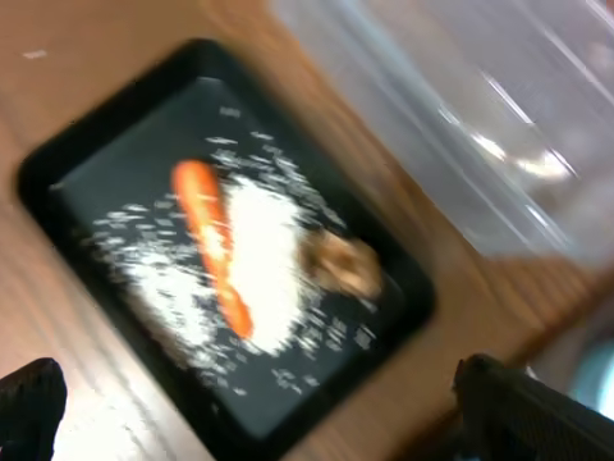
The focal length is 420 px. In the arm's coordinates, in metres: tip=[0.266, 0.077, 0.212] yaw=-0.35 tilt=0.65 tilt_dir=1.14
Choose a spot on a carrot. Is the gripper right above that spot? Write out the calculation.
Carrot: pixel (195, 179)
Going straight down, the gripper lands at: (241, 332)
Error right in the image ≈ -0.036 m
Error up in the image ≈ 0.109 m
Image right, in the arm's axes = (cos(yaw), sin(yaw)) = (cos(-0.35), sin(-0.35)) = (0.939, -0.343)
Image up, in the arm's axes = (-sin(yaw), cos(yaw)) = (0.343, 0.939)
Move = error right * image right + error up * image up = -0.036 * (0.939, -0.343) + 0.109 * (0.343, 0.939) = (0.004, 0.115) m
New position = tip + move = (0.266, 0.077) + (0.004, 0.115) = (0.270, 0.192) m
Distance to move = sqrt(0.004^2 + 0.115^2) = 0.115 m
Lined up (within 0.02 m)? 0.115 >= 0.02, so no
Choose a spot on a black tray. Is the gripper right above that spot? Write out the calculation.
Black tray: pixel (197, 104)
Going straight down, the gripper lands at: (241, 332)
Error right in the image ≈ -0.038 m
Error up in the image ≈ 0.181 m
Image right, in the arm's axes = (cos(yaw), sin(yaw)) = (cos(-0.35), sin(-0.35)) = (0.939, -0.343)
Image up, in the arm's axes = (-sin(yaw), cos(yaw)) = (0.343, 0.939)
Move = error right * image right + error up * image up = -0.038 * (0.939, -0.343) + 0.181 * (0.343, 0.939) = (0.026, 0.183) m
New position = tip + move = (0.266, 0.077) + (0.026, 0.183) = (0.292, 0.260) m
Distance to move = sqrt(0.026^2 + 0.183^2) = 0.185 m
Lined up (within 0.02 m)? 0.185 >= 0.02, so no
